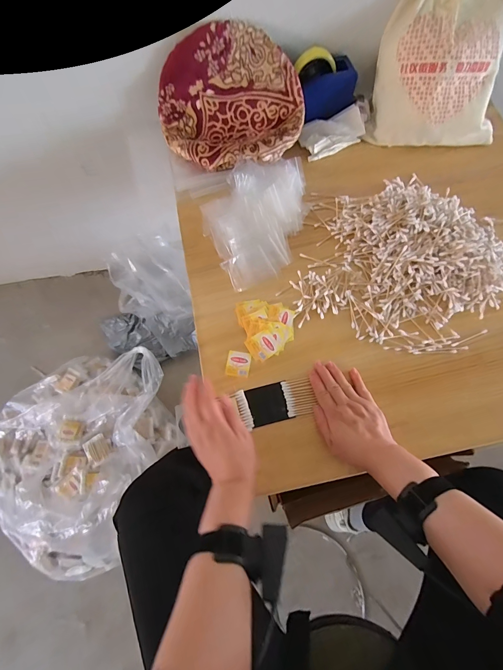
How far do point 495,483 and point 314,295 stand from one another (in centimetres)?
44.0

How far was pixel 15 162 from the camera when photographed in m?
1.07

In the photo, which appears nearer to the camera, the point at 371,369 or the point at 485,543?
the point at 485,543

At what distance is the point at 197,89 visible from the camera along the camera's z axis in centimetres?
60.3

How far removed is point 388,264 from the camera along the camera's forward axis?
551 millimetres

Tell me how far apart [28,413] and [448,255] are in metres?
1.09

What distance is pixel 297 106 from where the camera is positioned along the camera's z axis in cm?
60.1

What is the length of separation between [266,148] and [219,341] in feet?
1.27

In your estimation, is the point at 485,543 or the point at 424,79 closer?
the point at 485,543

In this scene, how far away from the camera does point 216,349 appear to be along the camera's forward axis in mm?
534

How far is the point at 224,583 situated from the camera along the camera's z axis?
1.009ft

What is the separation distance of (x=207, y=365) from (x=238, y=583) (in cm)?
29.2

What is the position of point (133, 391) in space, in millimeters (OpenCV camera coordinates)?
(-354, 171, 930)

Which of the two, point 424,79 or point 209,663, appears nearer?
point 209,663

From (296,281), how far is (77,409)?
2.313 ft

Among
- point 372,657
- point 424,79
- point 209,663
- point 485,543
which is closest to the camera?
point 209,663

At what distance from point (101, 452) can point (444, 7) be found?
46.72 inches

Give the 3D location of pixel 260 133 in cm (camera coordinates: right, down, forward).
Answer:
(1.8, -40.4, 62.3)

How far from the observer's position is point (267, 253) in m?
0.59

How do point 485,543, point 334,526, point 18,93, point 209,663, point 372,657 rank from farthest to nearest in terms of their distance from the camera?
point 18,93 → point 334,526 → point 372,657 → point 485,543 → point 209,663

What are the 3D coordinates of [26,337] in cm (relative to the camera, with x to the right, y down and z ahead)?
(-79.1, 1.0, 109.3)

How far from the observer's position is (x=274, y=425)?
0.48 meters

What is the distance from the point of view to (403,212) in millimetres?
557
